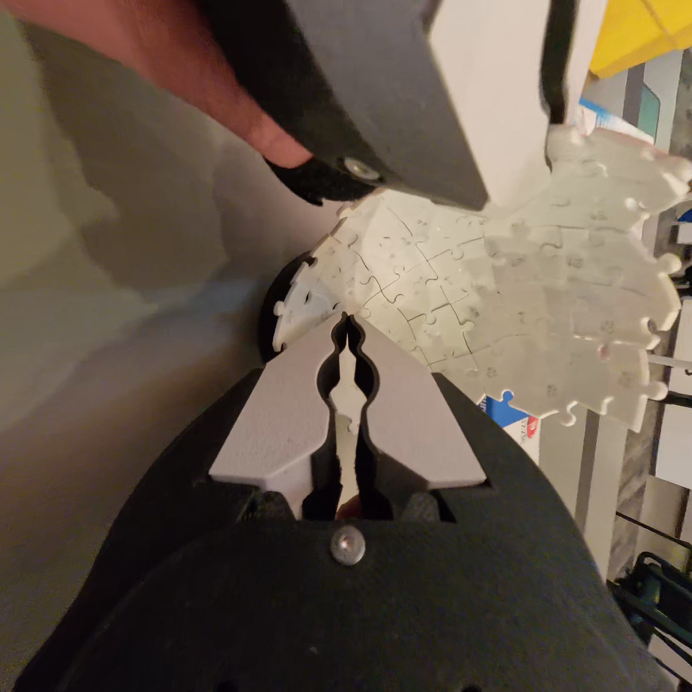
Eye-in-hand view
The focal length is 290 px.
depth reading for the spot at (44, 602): 11 centimeters.
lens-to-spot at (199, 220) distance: 12 centimeters.
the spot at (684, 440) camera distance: 317 centimeters.
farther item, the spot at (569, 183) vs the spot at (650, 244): The spot at (650, 244).
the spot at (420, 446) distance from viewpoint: 7 centimeters.
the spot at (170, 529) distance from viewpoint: 5 centimeters.
